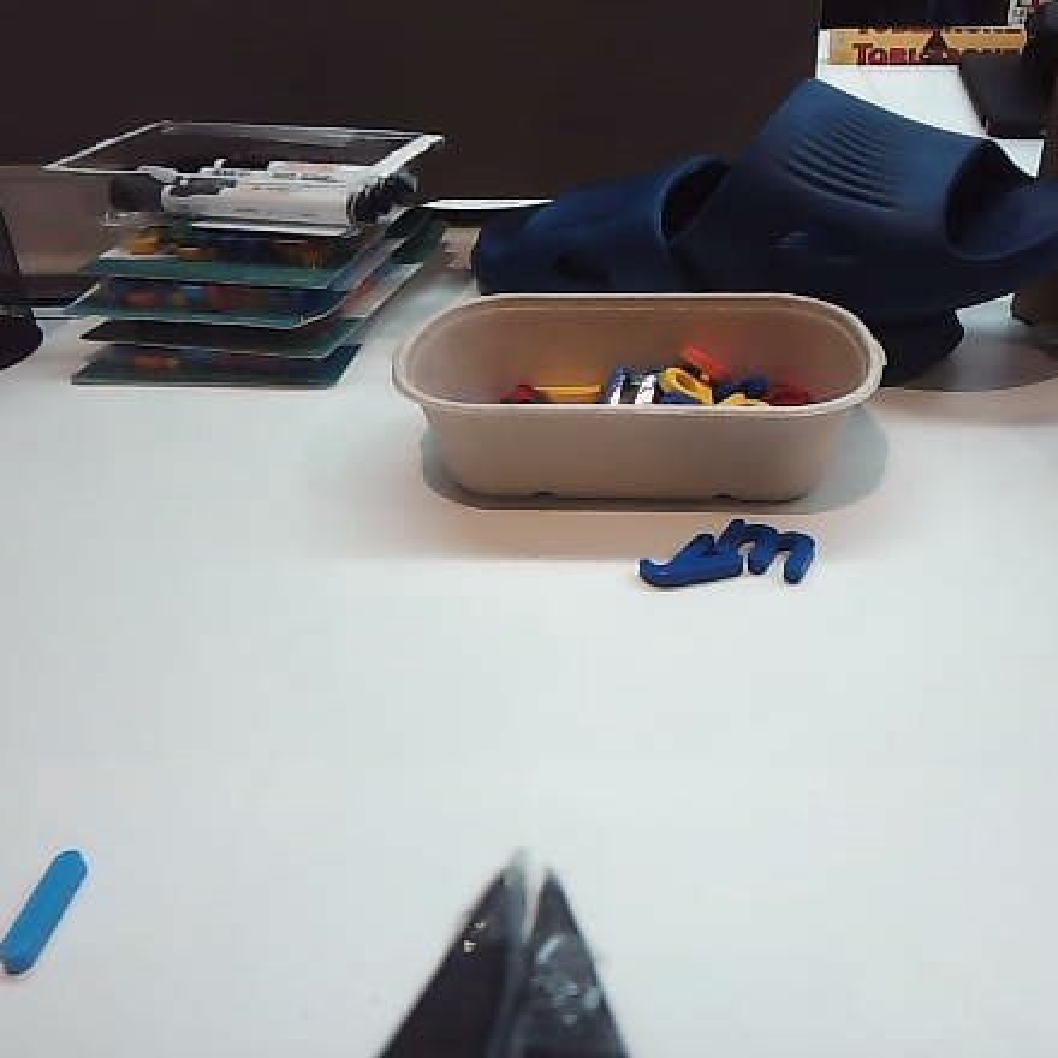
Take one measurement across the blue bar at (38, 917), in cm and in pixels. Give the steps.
Actual size ~ 3.3 cm
Opposite edges: (6, 973), (78, 849)
Apparent size = sqrt((78 - 6)**2 + (973 - 849)**2) = 143 px
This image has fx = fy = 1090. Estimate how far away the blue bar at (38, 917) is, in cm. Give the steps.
Depth = focal length * actual size / apparent size = 1090 * 3.3 / 143 = 25.2 cm
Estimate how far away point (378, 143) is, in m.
0.59
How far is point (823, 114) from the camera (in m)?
0.50
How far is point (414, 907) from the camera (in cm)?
26.9
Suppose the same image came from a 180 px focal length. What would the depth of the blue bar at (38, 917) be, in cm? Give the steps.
Depth = focal length * actual size / apparent size = 180 * 3.3 / 143 = 4.2 cm
